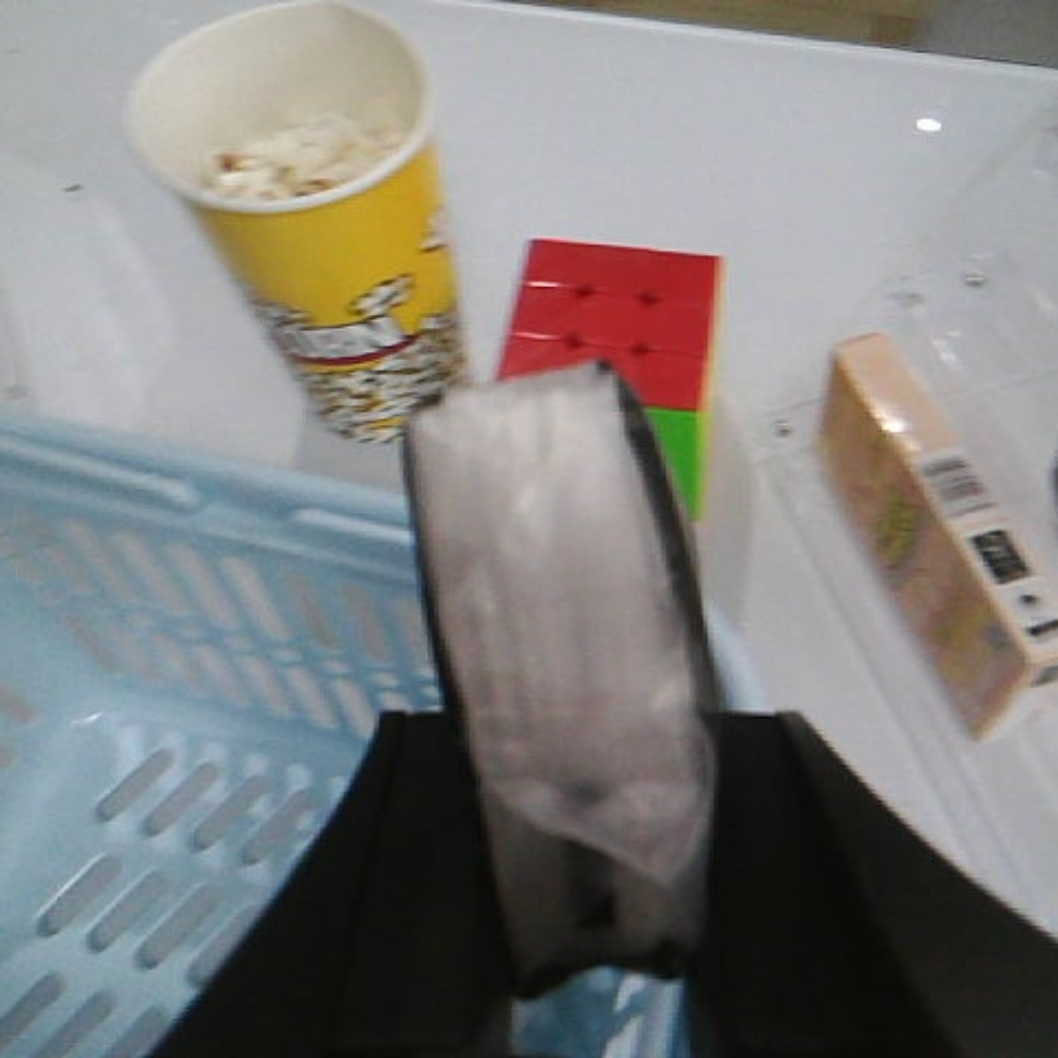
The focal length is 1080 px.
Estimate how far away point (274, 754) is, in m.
0.457
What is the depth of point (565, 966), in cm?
9.3
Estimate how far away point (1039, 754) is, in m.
0.449
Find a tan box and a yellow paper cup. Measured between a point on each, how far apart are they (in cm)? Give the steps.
Tan box: pixel (986, 616), depth: about 39.9 cm
Yellow paper cup: pixel (344, 270), depth: about 42.7 cm
Offset in the image plane: about 27.5 cm
Depth offset = 42.7 - 39.9 = 2.8 cm
Total distance = sqrt(offset in the image plane^2 + depth offset^2) = sqrt(27.5^2 + 2.8^2) = 27.6 cm
